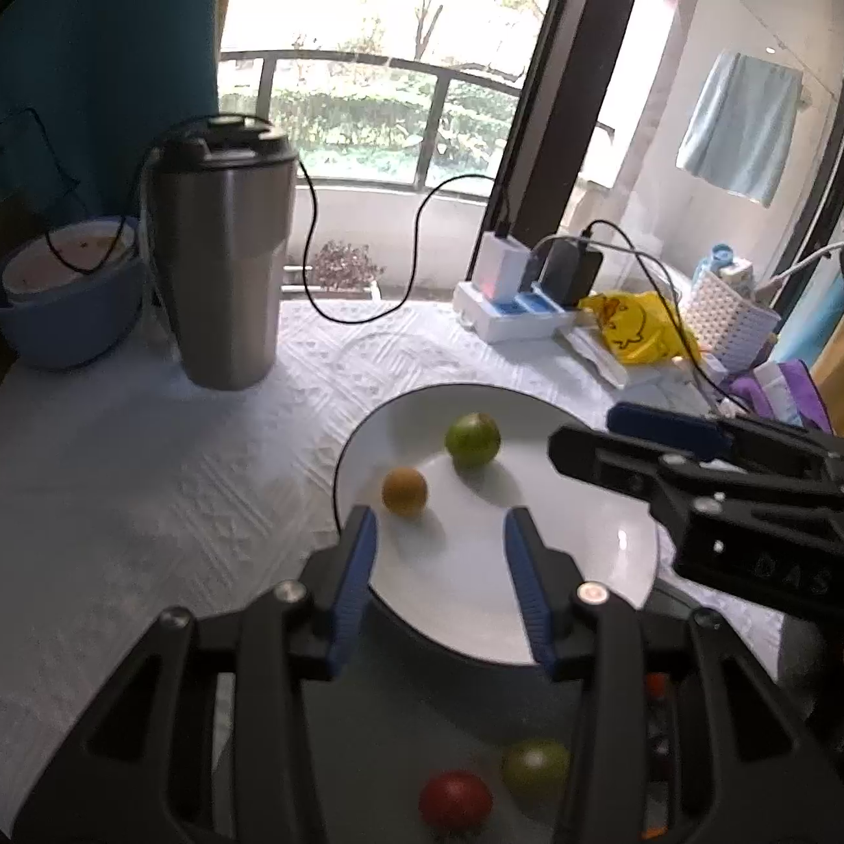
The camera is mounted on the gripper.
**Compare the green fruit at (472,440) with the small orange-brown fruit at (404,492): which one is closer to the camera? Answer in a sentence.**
Between the green fruit at (472,440) and the small orange-brown fruit at (404,492), the one more in the foreground is the small orange-brown fruit.

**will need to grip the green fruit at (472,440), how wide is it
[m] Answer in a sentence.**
To fit around the green fruit at (472,440), the fingers should spread 0.032 m.

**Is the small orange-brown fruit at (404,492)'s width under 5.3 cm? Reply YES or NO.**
YES.

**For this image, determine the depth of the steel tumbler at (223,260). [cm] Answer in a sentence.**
The estimated depth of the steel tumbler at (223,260) from the camera is 18.1 cm.

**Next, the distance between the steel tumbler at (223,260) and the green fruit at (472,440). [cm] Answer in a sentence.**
The steel tumbler at (223,260) and the green fruit at (472,440) are 17.2 cm apart.

